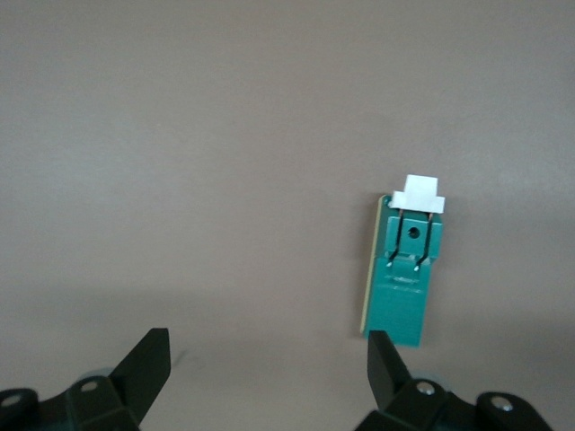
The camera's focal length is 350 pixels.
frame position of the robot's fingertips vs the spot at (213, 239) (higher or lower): lower
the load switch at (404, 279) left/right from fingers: right 101 mm
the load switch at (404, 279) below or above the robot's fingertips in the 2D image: above
